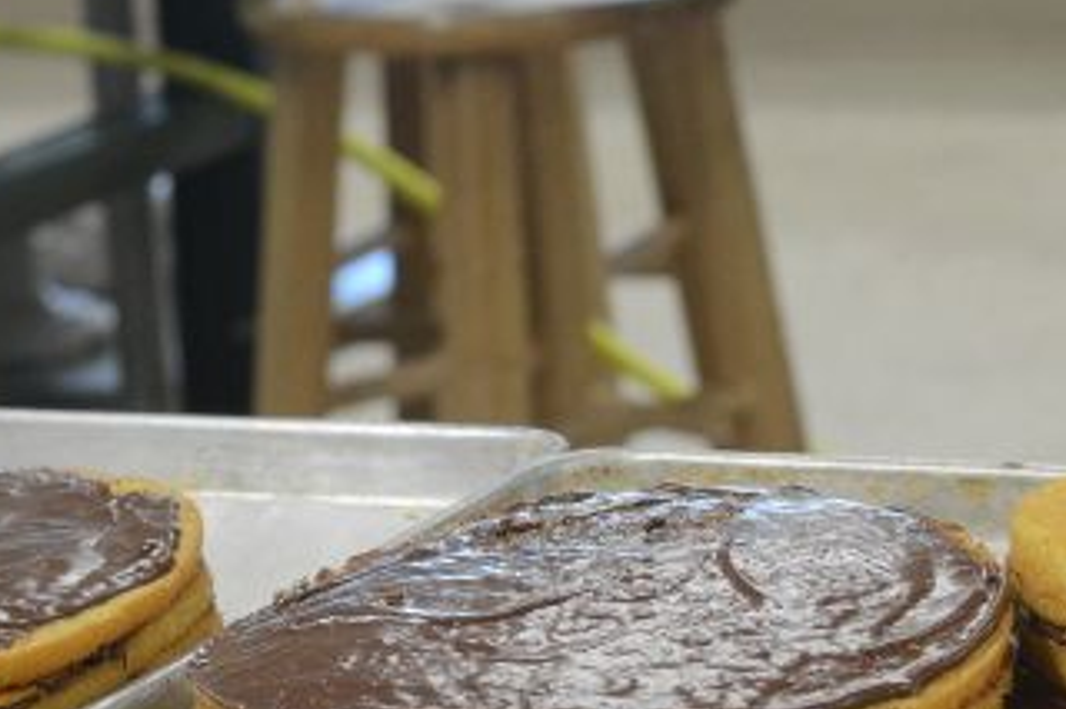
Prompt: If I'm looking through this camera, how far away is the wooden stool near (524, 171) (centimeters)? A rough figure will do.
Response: 443 cm

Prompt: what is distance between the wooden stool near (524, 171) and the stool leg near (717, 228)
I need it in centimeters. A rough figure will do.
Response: 15 cm

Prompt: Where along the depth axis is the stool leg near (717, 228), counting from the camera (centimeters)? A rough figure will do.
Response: 449 cm

